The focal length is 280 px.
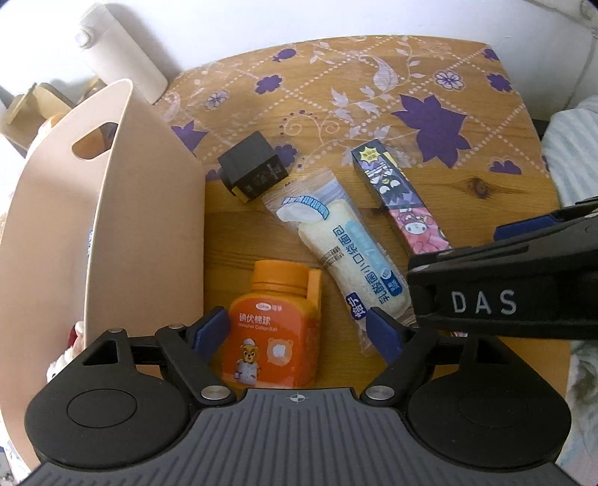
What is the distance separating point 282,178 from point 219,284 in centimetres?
10.7

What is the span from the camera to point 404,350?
81 mm

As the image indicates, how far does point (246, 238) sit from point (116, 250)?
12.6 centimetres

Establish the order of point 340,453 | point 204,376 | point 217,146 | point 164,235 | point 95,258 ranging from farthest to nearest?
point 217,146 → point 164,235 → point 95,258 → point 204,376 → point 340,453

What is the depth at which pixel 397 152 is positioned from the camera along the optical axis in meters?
0.229

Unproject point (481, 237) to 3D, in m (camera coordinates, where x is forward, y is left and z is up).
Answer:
(0.189, -0.144, 0.011)

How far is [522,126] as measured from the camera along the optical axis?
19.9cm

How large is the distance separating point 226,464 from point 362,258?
0.498ft

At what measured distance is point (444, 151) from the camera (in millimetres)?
217

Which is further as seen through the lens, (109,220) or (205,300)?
(205,300)

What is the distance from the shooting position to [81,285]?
0.825ft

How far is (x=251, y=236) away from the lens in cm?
23.7

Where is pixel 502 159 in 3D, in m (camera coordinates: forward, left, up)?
(0.200, -0.189, 0.085)

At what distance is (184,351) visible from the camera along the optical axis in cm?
7.9

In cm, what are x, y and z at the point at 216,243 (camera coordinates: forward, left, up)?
(24.5, 7.6, 0.6)

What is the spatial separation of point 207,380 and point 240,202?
0.651ft

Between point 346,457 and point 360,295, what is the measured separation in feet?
0.443

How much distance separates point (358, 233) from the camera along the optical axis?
0.181 m

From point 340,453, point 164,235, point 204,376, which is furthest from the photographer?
point 164,235

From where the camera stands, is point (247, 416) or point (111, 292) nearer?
point (247, 416)

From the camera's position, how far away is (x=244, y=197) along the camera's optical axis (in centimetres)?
23.7

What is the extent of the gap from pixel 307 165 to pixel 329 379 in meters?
0.182
